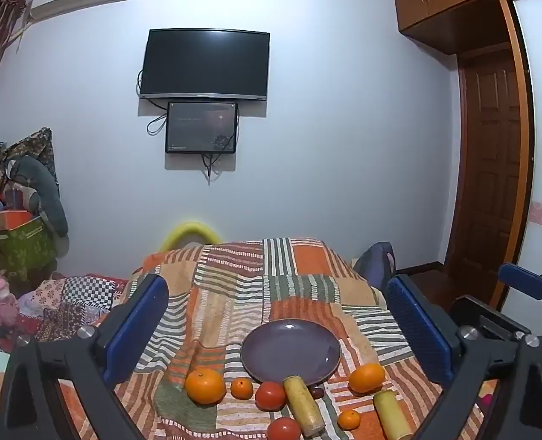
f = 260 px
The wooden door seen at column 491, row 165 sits 149.1 cm from the camera.
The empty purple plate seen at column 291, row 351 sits 48.1 cm from the camera.
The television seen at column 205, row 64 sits 123.8 cm from the camera.
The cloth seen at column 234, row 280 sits 73.3 cm from the camera.
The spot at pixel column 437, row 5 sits 102.3 cm from the camera.
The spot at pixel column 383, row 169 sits 173.1 cm from the camera.
